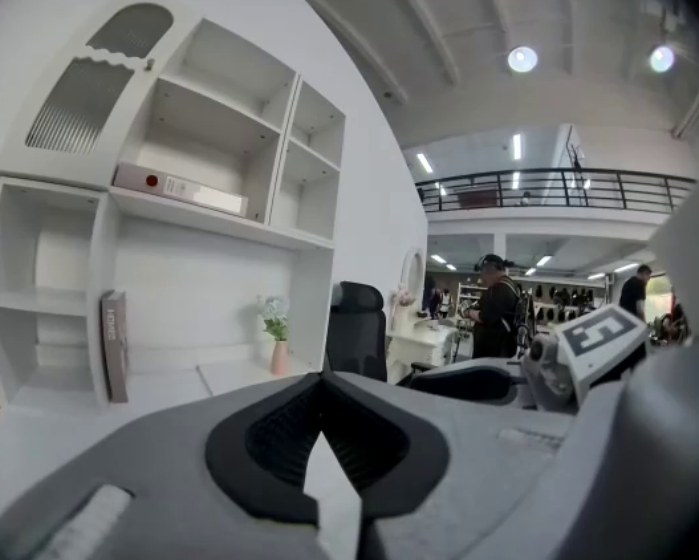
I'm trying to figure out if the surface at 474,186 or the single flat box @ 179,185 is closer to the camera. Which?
single flat box @ 179,185

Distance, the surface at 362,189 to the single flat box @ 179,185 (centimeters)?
117.4

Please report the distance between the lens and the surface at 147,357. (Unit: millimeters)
443

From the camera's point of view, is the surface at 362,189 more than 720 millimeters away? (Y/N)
Y

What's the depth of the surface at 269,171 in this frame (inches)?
21.1

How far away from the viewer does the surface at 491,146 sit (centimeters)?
401.7

